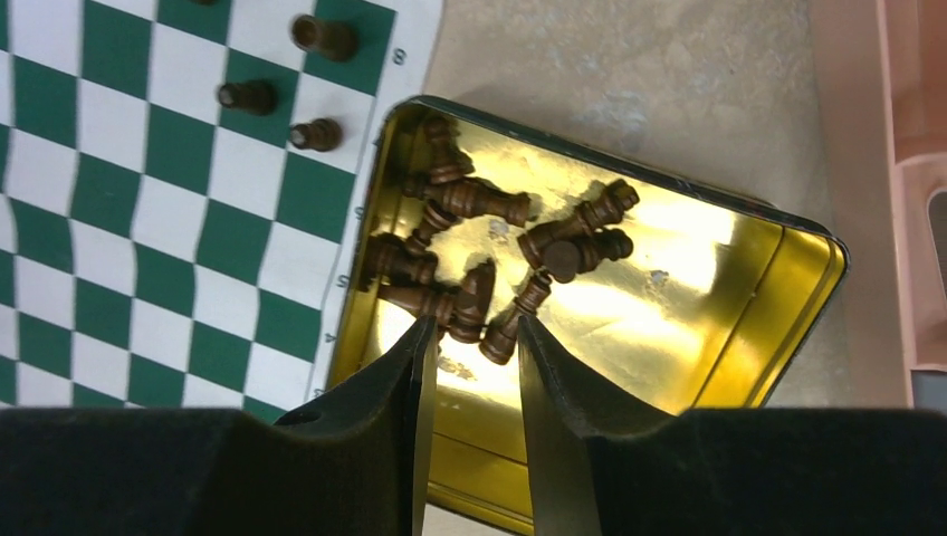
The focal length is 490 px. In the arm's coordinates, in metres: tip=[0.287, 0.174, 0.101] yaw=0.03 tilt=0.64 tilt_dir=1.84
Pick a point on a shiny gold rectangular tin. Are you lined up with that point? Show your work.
Shiny gold rectangular tin: pixel (688, 317)
Going straight down, the gripper lands at: (512, 258)
Offset right in the picture: about 0.084 m
Offset up in the picture: about -0.028 m
Picture right, in the arm's axes = (cos(yaw), sin(yaw)) = (cos(0.03), sin(0.03)) = (1.000, 0.030)
Picture up, in the arm's axes = (-sin(yaw), cos(yaw)) = (-0.030, 1.000)
Move = offset right * picture right + offset up * picture up = 0.084 * (1.000, 0.030) + (-0.028) * (-0.030, 1.000) = (0.085, -0.025) m
Goal = tip + move = (0.287, 0.174) + (0.085, -0.025) = (0.372, 0.149) m
Length of the move = sqrt(0.085^2 + (-0.025)^2) = 0.089 m
Lined up (within 0.02 m)? 0.089 >= 0.02, so no
